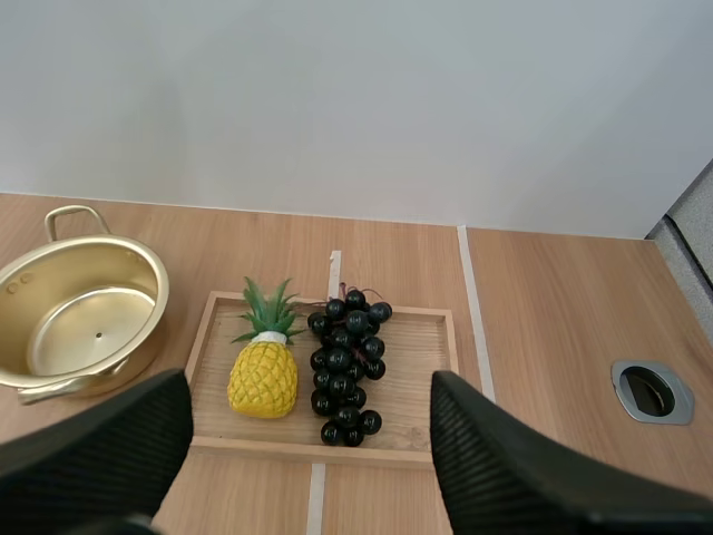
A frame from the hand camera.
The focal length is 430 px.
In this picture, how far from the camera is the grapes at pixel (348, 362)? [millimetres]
Looks like 383 millimetres.

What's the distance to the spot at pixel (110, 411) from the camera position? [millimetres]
That's 84 millimetres.

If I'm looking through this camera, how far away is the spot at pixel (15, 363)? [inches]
About 15 inches.

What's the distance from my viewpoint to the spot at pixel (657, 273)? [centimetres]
Estimated at 55 centimetres.

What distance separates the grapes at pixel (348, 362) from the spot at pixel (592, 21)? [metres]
Approximately 0.37 metres.

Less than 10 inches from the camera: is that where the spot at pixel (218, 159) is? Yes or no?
no

